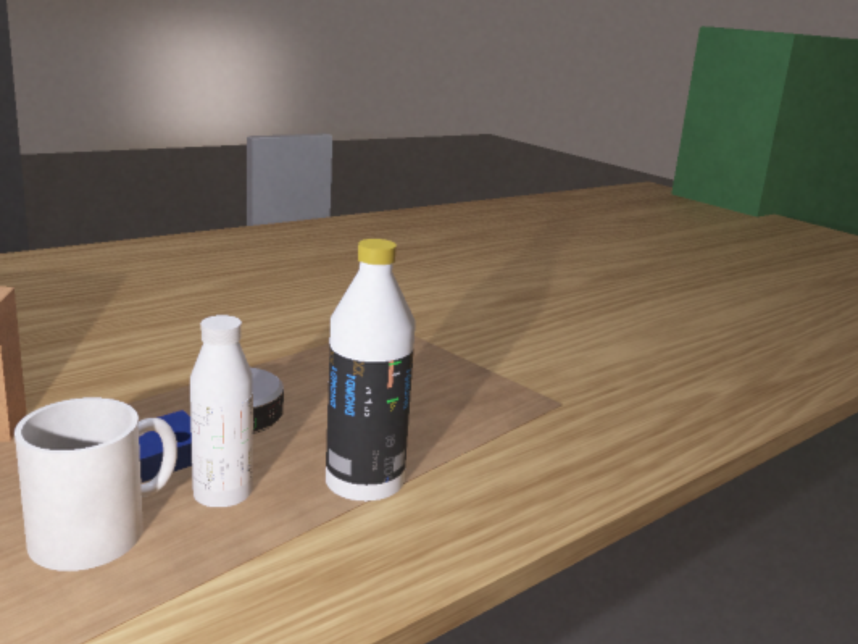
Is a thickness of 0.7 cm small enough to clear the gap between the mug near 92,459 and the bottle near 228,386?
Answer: yes
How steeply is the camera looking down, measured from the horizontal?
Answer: 22°
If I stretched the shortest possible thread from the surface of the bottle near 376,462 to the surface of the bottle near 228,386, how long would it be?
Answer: 6.2 cm
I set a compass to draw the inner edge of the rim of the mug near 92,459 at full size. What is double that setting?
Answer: 7.2 cm
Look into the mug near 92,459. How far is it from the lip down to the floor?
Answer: 8.8 cm
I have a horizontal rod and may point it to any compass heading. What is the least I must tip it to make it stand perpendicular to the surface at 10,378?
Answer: 1°
